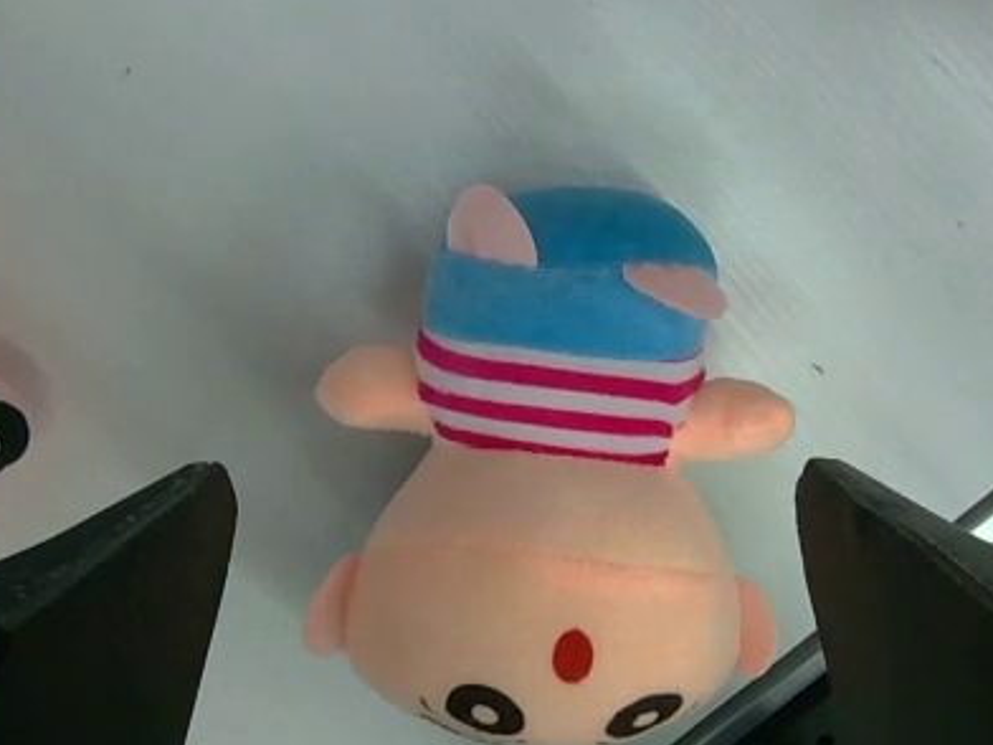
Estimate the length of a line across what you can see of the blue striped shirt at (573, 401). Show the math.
True size ≈ 7.4 cm
Opposite edges: (420, 389), (687, 411)
Size in the image = √((687 − 420)² + (411 − 389)²) = 268 px
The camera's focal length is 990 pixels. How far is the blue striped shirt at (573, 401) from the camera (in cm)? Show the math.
Depth = focal length × true size / size in the image = 990 × 7.4 / 268 = 27.3 cm
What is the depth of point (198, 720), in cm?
36.8
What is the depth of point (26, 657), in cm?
8.8
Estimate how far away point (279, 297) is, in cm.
32.5
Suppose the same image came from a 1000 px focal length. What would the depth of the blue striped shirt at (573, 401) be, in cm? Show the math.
Depth = focal length × true size / size in the image = 1000 × 7.4 / 268 = 27.6 cm
